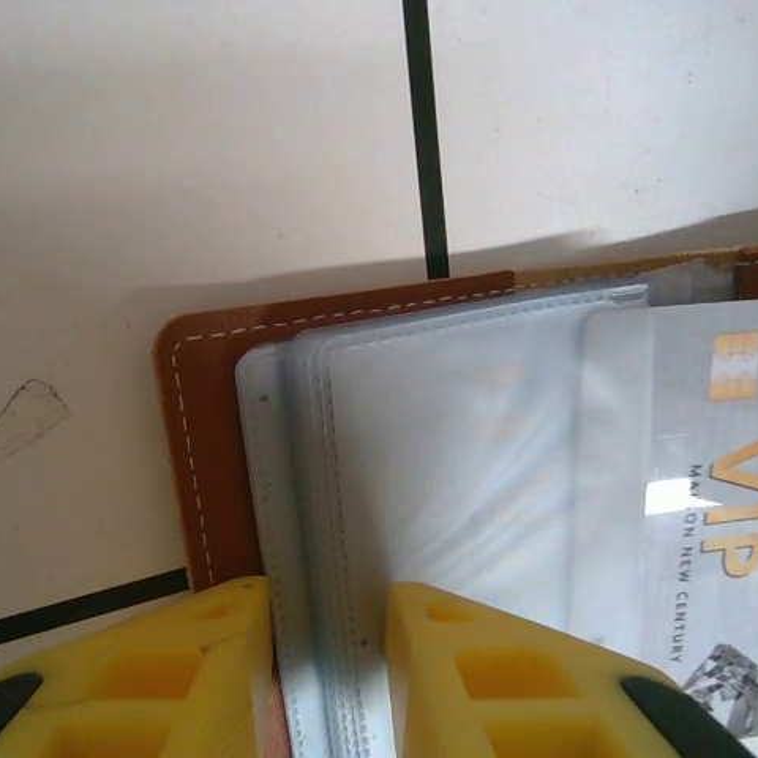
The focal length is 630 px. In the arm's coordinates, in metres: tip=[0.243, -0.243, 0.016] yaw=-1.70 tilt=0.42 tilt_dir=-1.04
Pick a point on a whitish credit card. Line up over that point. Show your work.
Whitish credit card: at (717, 476)
Where the gripper would land: (328, 610)
Error right in the picture ≈ 0.067 m
Error up in the picture ≈ 0.016 m
Picture right, in the arm's axes = (cos(yaw), sin(yaw)) = (cos(-1.70), sin(-1.70)) = (-0.129, -0.992)
Picture up, in the arm's axes = (-sin(yaw), cos(yaw)) = (0.992, -0.129)
Move = error right × picture right + error up × picture up = 0.067 × (-0.129, -0.992) + 0.016 × (0.992, -0.129) = (0.007, -0.069) m
Goal = tip + move = (0.243, -0.243) + (0.007, -0.069) = (0.250, -0.312) m
Length of the move = √(0.007² + (-0.069)²) = 0.069 m
Lined up before the move (within 0.02 m)? 0.069 ≥ 0.02, so no
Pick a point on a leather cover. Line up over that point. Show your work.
Leather cover: at (210, 458)
Where the gripper would land: (328, 610)
Error right in the picture ≈ -0.016 m
Error up in the picture ≈ 0.024 m
Picture right, in the arm's axes = (cos(yaw), sin(yaw)) = (cos(-1.70), sin(-1.70)) = (-0.129, -0.992)
Picture up, in the arm's axes = (-sin(yaw), cos(yaw)) = (0.992, -0.129)
Move = error right × picture right + error up × picture up = -0.016 × (-0.129, -0.992) + 0.024 × (0.992, -0.129) = (0.026, 0.013) m
Goal = tip + move = (0.243, -0.243) + (0.026, 0.013) = (0.269, -0.230) m
Length of the move = √(0.026² + 0.013²) = 0.029 m
Lined up before the move (within 0.02 m)? 0.029 ≥ 0.02, so no
